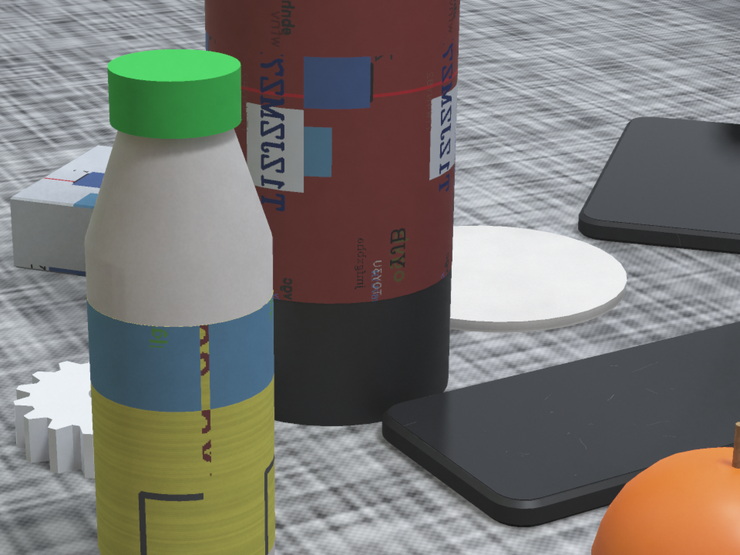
(1) How far does pixel (570,82) sit from the bottle seen at (180,317)? Roughly is fine.
Solution: 564 mm.
(2) Tell me which of pixel (305,547) and the bottle seen at (180,317) sits nearer to the lens.
Solution: The bottle seen at (180,317).
(3) Going by depth from the camera, is pixel (519,438) the nearer one relative to the coaster seen at (529,280)? Write 1 for yes and 0 for no.
Solution: 1
(4) Pixel (570,82): more than 1300 mm from the lens or not? Write 1 for yes and 0 for no.
Solution: 0
(5) Report the depth difference of pixel (253,149) with respect to pixel (217,245). Roughly is fine.
Solution: 119 mm.
